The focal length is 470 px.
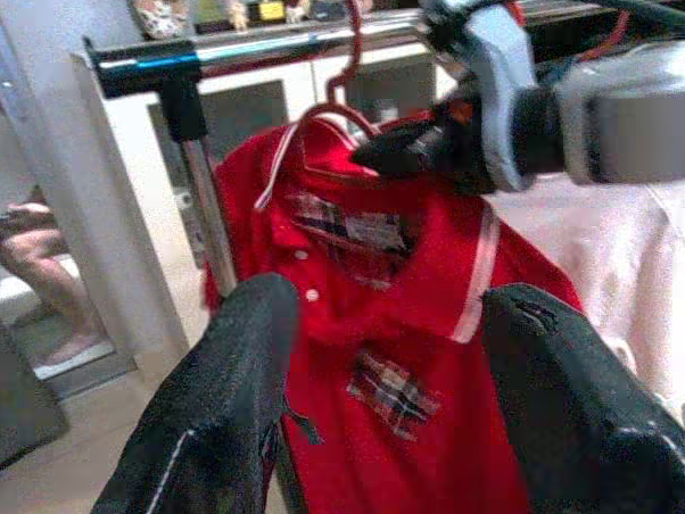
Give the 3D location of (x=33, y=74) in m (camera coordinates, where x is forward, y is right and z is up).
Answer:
(0.906, -0.596, 0.353)

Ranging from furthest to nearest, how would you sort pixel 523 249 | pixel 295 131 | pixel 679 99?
pixel 295 131, pixel 523 249, pixel 679 99

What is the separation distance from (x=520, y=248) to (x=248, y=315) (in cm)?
25.9

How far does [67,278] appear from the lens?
1.137 metres

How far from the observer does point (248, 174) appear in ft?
1.374

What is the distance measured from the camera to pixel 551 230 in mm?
442

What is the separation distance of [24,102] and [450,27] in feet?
3.178

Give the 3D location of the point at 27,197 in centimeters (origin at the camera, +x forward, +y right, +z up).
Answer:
(102.5, -68.9, 13.1)

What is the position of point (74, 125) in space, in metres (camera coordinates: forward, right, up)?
(0.955, -0.546, 0.268)

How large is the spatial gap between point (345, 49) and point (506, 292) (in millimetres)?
260

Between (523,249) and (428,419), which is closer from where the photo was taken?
(523,249)

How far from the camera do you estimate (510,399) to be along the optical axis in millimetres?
88

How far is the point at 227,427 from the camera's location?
0.061 metres

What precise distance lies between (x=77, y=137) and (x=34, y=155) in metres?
0.090

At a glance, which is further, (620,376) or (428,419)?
(428,419)

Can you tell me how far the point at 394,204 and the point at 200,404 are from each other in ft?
0.962

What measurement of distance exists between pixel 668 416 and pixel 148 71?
27.6cm

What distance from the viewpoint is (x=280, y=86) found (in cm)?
84.2

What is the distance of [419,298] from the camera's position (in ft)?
1.067

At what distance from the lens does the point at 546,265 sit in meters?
0.301

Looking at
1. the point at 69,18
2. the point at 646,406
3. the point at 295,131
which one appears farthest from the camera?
the point at 69,18

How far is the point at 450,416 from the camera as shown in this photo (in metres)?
0.384

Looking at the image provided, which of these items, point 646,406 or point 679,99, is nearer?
point 646,406
